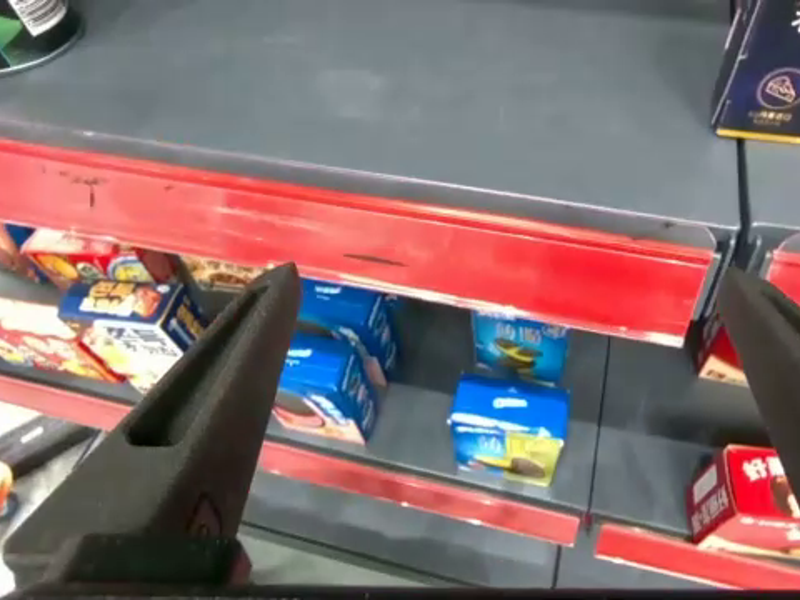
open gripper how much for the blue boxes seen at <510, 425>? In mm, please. 101 millimeters
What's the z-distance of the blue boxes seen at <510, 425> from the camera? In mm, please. 477 millimeters
